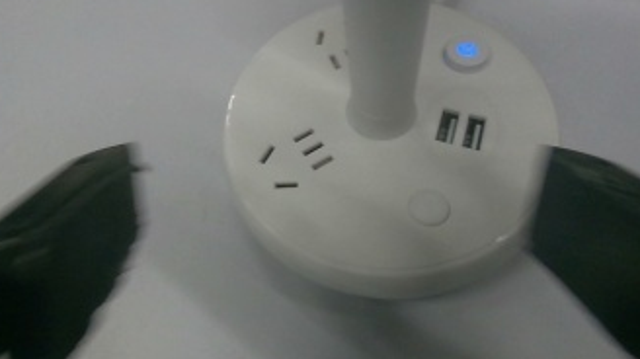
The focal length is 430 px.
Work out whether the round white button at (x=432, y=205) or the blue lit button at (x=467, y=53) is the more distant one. The blue lit button
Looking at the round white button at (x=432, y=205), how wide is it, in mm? 12 millimetres
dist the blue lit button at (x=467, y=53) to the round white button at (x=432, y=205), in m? 0.062 metres
